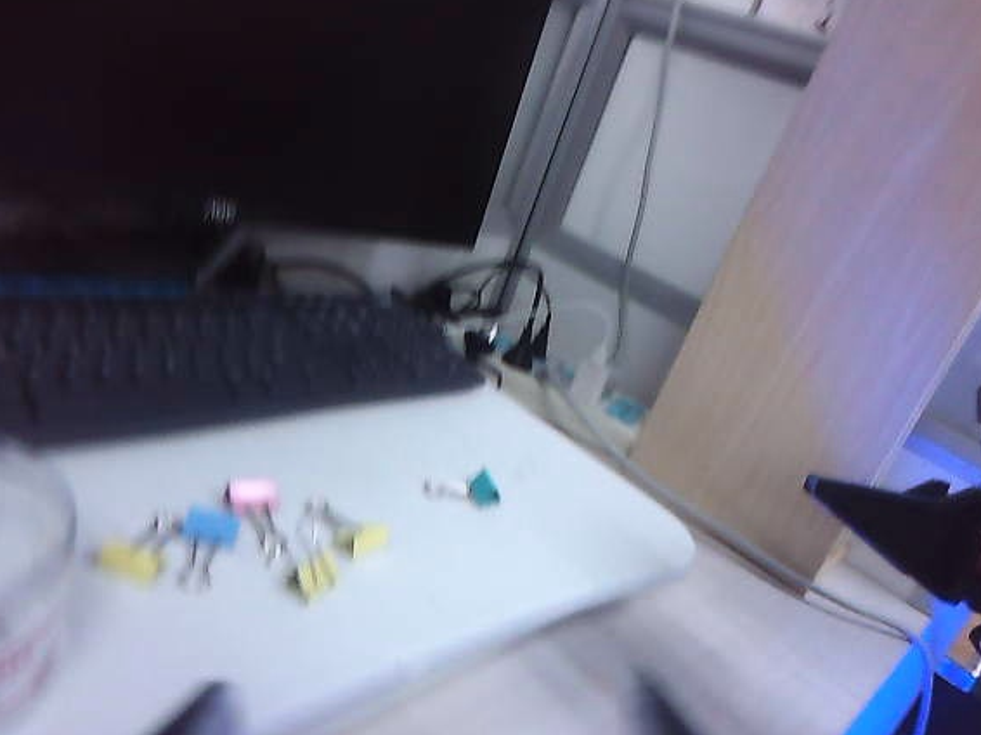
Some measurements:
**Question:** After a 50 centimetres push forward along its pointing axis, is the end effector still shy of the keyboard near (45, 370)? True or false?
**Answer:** false

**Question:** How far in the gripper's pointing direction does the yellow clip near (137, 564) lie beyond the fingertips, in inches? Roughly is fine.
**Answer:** 8 inches along the approach axis.

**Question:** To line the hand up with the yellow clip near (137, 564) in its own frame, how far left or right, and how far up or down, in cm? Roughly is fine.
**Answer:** Move the gripper 16 centimetres left and 17 centimetres down.

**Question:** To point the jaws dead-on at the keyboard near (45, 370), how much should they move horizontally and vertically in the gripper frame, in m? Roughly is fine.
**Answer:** The alignment correction needed for the keyboard near (45, 370) in the gripper frame is 0.24 metres left and 0.12 metres down.

